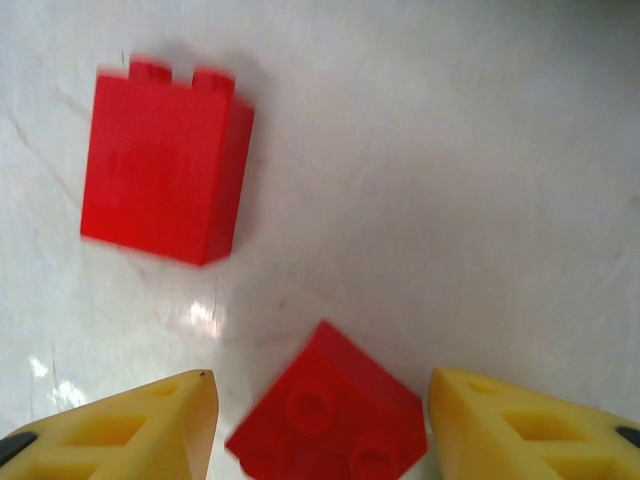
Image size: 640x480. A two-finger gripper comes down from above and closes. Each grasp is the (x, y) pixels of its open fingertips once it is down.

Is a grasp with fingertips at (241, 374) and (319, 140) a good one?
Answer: No

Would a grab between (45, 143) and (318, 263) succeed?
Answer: Yes

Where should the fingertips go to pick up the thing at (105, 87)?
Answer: [[83, 143], [285, 185]]

